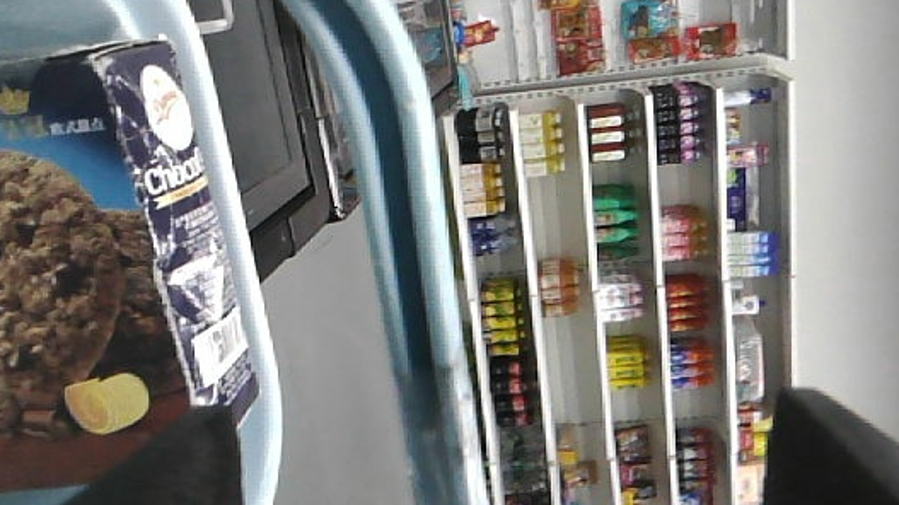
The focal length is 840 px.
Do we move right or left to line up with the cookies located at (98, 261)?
Left.
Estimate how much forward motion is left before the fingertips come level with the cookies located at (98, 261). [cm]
About 11.1 centimeters.
